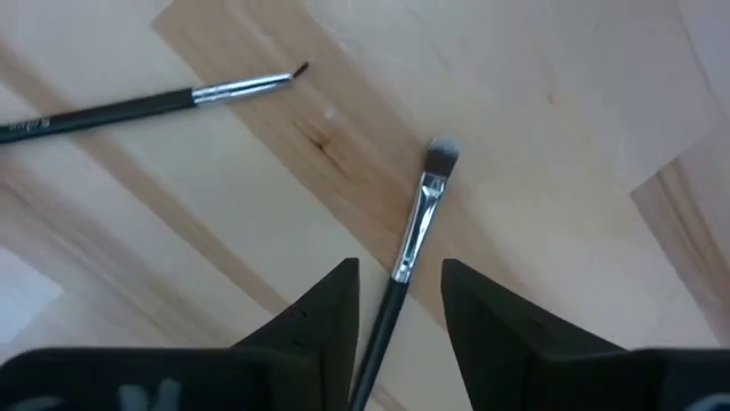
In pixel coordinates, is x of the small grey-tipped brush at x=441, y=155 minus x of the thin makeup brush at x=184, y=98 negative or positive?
positive
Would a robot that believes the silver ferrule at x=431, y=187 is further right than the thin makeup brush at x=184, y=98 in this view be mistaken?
no
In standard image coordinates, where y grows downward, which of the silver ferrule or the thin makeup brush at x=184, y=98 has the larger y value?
the silver ferrule
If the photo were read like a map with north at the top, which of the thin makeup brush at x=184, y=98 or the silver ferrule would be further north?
the thin makeup brush
